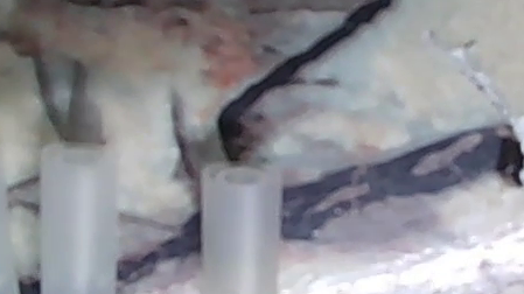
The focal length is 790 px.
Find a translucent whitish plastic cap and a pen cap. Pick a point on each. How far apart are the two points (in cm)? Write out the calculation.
Translucent whitish plastic cap: pixel (239, 198), depth ≈ 14.5 cm
Pen cap: pixel (78, 177), depth ≈ 14.7 cm
Gap in the image plane ≈ 3.2 cm
Depth gap = 14.7 − 14.5 = 0.2 cm
Distance = √(gap in the image plane² + depth gap²) = √(3.2² + 0.2²) = 3.2 cm
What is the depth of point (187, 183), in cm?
15.4
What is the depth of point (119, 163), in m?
0.15
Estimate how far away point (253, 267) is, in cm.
15.3
